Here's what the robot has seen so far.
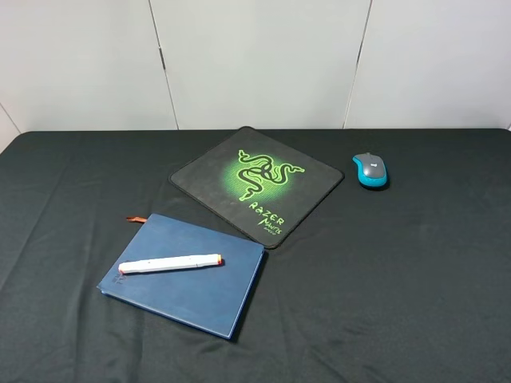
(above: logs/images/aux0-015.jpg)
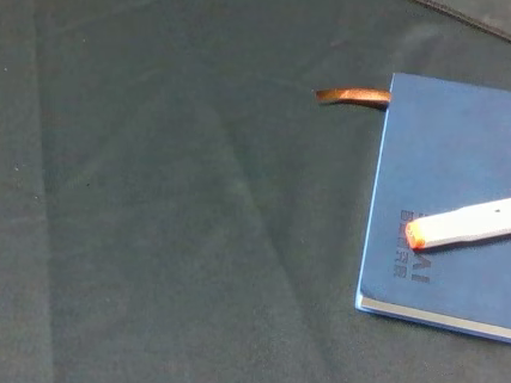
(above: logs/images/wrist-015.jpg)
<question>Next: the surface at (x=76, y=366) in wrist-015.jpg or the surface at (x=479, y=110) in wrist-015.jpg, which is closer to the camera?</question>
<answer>the surface at (x=76, y=366) in wrist-015.jpg</answer>
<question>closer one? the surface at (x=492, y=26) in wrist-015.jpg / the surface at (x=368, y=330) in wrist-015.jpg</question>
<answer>the surface at (x=368, y=330) in wrist-015.jpg</answer>
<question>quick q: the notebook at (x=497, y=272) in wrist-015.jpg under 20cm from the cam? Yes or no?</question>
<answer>no</answer>
